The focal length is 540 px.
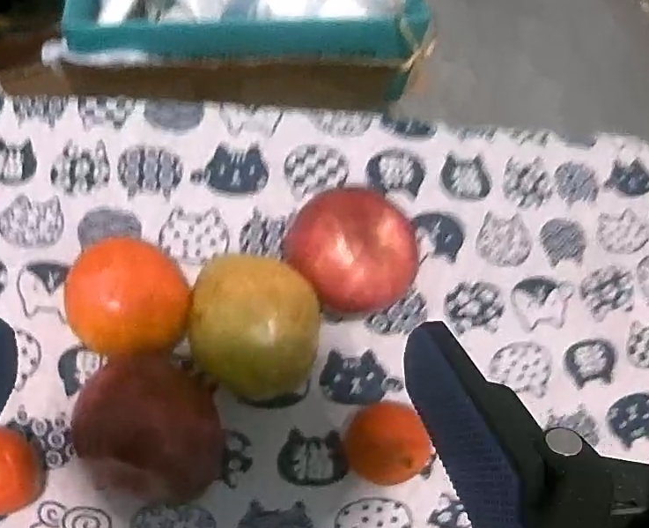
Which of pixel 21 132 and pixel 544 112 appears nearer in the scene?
pixel 21 132

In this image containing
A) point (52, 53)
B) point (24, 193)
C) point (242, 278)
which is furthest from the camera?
point (52, 53)

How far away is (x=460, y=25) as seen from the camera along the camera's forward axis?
1080 mm

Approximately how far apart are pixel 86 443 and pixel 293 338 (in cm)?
10.5

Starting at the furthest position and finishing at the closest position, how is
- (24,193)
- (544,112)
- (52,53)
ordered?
(544,112)
(52,53)
(24,193)

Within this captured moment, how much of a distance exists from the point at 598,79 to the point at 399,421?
111.5 cm

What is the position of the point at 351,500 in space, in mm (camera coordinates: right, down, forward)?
(20, 127, 276)

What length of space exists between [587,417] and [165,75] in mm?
453

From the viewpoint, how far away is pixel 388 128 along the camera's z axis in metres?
0.362

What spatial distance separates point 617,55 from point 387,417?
1.268 metres

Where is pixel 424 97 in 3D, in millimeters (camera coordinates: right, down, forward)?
(191, -295, 953)

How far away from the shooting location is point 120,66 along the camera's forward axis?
452 millimetres

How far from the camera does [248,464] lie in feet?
0.906

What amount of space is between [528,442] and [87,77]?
503 mm

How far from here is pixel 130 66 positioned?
45.4cm

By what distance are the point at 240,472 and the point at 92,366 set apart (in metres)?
0.100

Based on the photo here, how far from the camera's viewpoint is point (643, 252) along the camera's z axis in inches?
13.95

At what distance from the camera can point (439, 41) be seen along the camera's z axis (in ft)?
3.414

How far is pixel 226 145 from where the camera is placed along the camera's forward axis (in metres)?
0.340

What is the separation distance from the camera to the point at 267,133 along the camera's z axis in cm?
34.6

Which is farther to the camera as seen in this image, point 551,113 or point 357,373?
point 551,113

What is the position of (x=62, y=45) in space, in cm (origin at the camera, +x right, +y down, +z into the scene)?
(-24.4, -20.5, 44.2)

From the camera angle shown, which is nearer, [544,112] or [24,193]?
[24,193]
